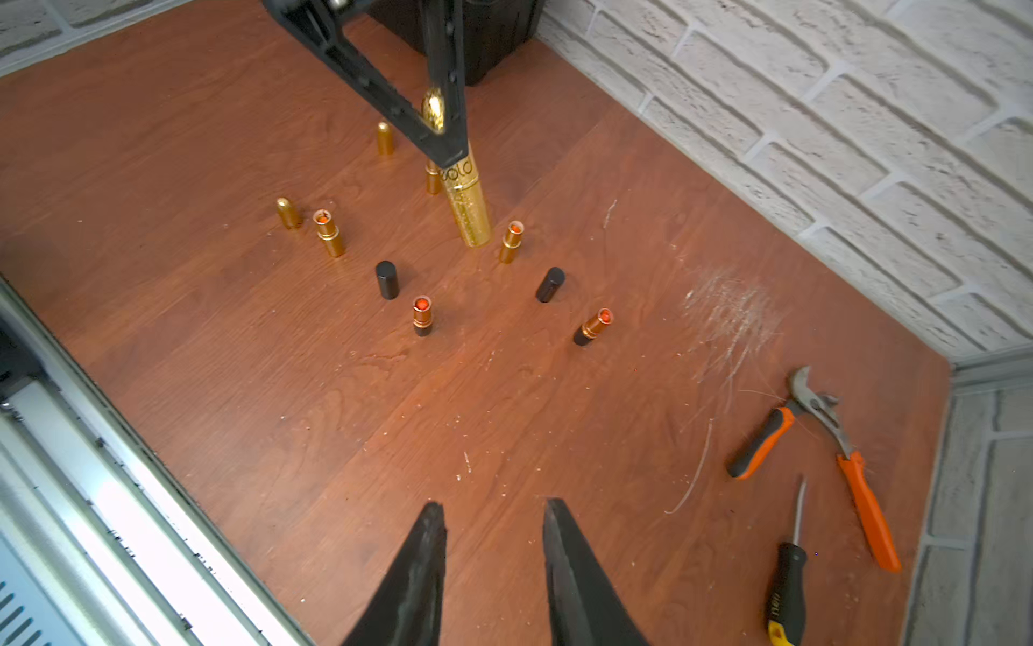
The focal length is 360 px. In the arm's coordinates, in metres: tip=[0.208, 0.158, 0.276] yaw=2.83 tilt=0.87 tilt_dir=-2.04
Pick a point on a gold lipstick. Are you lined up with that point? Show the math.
Gold lipstick: pixel (466, 205)
Where the gripper would land if it went straight down: (446, 491)
Gap right in the picture ≈ -0.012 m, ignoring height (the point only appears right of the landing spot because of the viewpoint)
Gap up in the picture ≈ 0.131 m
Picture right, in the arm's axes = (cos(yaw), sin(yaw)) = (cos(2.83), sin(2.83)) = (-0.952, 0.307)
Picture up, in the arm's axes = (-sin(yaw), cos(yaw)) = (-0.307, -0.952)
Move = gap right * picture right + gap up * picture up = -0.012 * (-0.952, 0.307) + 0.131 * (-0.307, -0.952) = (-0.029, -0.128) m
Goal = tip + move = (0.208, 0.158) + (-0.029, -0.128) = (0.179, 0.030) m
Distance to move = sqrt((-0.029)^2 + (-0.128)^2) = 0.131 m
Lined up (within 0.02 m)? 0.131 >= 0.02, so no
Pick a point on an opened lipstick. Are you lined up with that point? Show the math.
Opened lipstick: pixel (421, 316)
Where the gripper would land if it went straight down: (446, 491)
Gap right in the picture ≈ -0.038 m
Gap up in the picture ≈ 0.146 m
Picture right, in the arm's axes = (cos(yaw), sin(yaw)) = (cos(2.83), sin(2.83)) = (-0.952, 0.307)
Picture up, in the arm's axes = (-sin(yaw), cos(yaw)) = (-0.307, -0.952)
Move = gap right * picture right + gap up * picture up = -0.038 * (-0.952, 0.307) + 0.146 * (-0.307, -0.952) = (-0.009, -0.151) m
Goal = tip + move = (0.208, 0.158) + (-0.009, -0.151) = (0.199, 0.007) m
Distance to move = sqrt((-0.009)^2 + (-0.151)^2) = 0.151 m
Lined up (within 0.02 m)? 0.151 >= 0.02, so no
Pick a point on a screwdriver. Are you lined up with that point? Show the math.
Screwdriver: pixel (789, 582)
Where the gripper would land if it went straight down: (446, 491)
Gap right in the picture ≈ 0.334 m
Gap up in the picture ≈ -0.072 m
Picture right, in the arm's axes = (cos(yaw), sin(yaw)) = (cos(2.83), sin(2.83)) = (-0.952, 0.307)
Picture up, in the arm's axes = (-sin(yaw), cos(yaw)) = (-0.307, -0.952)
Move = gap right * picture right + gap up * picture up = 0.334 * (-0.952, 0.307) + (-0.072) * (-0.307, -0.952) = (-0.296, 0.171) m
Goal = tip + move = (0.208, 0.158) + (-0.296, 0.171) = (-0.088, 0.329) m
Distance to move = sqrt((-0.296)^2 + 0.171^2) = 0.342 m
Lined up (within 0.02 m)? 0.342 >= 0.02, so no
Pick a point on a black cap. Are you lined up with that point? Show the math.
Black cap: pixel (386, 281)
Where the gripper would land if it went straight down: (446, 491)
Gap right in the picture ≈ -0.075 m
Gap up in the picture ≈ 0.180 m
Picture right, in the arm's axes = (cos(yaw), sin(yaw)) = (cos(2.83), sin(2.83)) = (-0.952, 0.307)
Picture up, in the arm's axes = (-sin(yaw), cos(yaw)) = (-0.307, -0.952)
Move = gap right * picture right + gap up * picture up = -0.075 * (-0.952, 0.307) + 0.180 * (-0.307, -0.952) = (0.016, -0.194) m
Goal = tip + move = (0.208, 0.158) + (0.016, -0.194) = (0.224, -0.036) m
Distance to move = sqrt(0.016^2 + (-0.194)^2) = 0.195 m
Lined up (within 0.02 m)? 0.195 >= 0.02, so no
